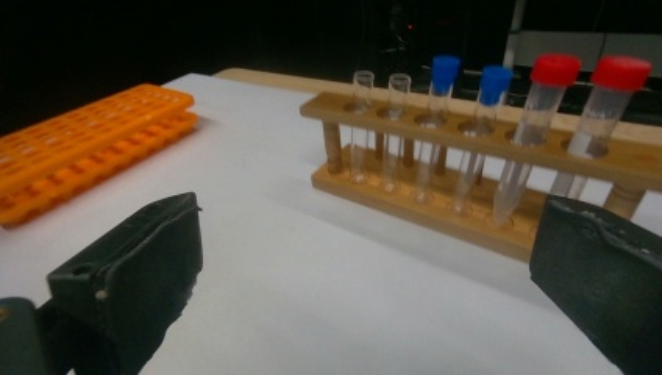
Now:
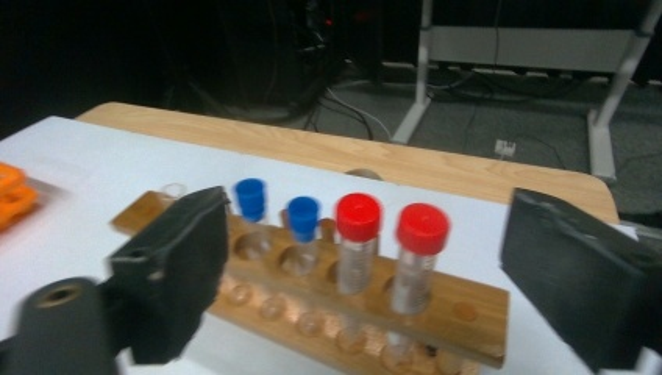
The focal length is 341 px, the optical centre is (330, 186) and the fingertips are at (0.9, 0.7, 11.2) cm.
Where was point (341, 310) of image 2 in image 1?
[516, 157]
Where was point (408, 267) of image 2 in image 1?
[593, 117]
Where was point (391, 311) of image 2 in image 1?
[568, 156]
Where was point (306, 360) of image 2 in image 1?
[452, 238]
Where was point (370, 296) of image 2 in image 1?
[548, 148]
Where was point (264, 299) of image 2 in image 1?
[411, 191]
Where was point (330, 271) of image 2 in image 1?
[506, 134]
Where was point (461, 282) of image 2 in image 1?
[636, 143]
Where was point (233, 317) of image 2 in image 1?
[384, 202]
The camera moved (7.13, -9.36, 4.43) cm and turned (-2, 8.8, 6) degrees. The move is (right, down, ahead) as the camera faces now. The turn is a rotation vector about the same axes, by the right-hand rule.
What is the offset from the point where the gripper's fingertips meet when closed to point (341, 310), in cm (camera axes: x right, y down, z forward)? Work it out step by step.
Match in image 1: (516, 157)
Lens distortion: small
Corrected for the turn = (516, 157) rotated by (2, -8.8, -6) degrees = (449, 132)
Shift in y = 132 - 310 = -178 px
Pixels from centre = 132 - 186 = -54 px
Depth = (focal length * move down - pixels from centre * move ahead) / shift = (341 * (-9.36) - (-54) * 4.43) / (-178) = (-3191.76 - (-239.22)) / (-178) = -2952.54 / (-178) = 16.6 cm
Right of the camera = (x - centre x) * depth / focal length = (341 - 330) * 16.6 / 341 = 0.5 cm
Down from the camera = (y - centre y) * depth / focal length = (310 - 186) * 16.6 / 341 = 6.0 cm
Offset = (right, down, depth) - fingertips = (0.5, 6.0, 16.6) - (0.9, 0.7, 11.2) = (-0.4, 5.3, 5.4) cm
Is that point where the fingertips would close? no
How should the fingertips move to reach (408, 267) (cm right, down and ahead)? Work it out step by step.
Match in image 1: (593, 117)
Lens distortion: small
Corrected for the turn = (593, 117) rotated by (2, -8.8, -6) degrees = (511, 89)
Shift in y = 89 - 267 = -178 px
Pixels from centre = 89 - 186 = -97 px
Depth = (focal length * move down - pixels from centre * move ahead) / shift = (341 * (-9.36) - (-97) * 4.43) / (-178) = (-3191.76 - (-429.71)) / (-178) = -2762.05 / (-178) = 15.5 cm
Right of the camera = (x - centre x) * depth / focal length = (408 - 330) * 15.5 / 341 = 3.5 cm
Down from the camera = (y - centre y) * depth / focal length = (267 - 186) * 15.5 / 341 = 3.7 cm
Offset = (right, down, depth) - fingertips = (3.5, 3.7, 15.5) - (0.9, 0.7, 11.2) = (2.6, 3.0, 4.3) cm
Is that point where the fingertips would close? no
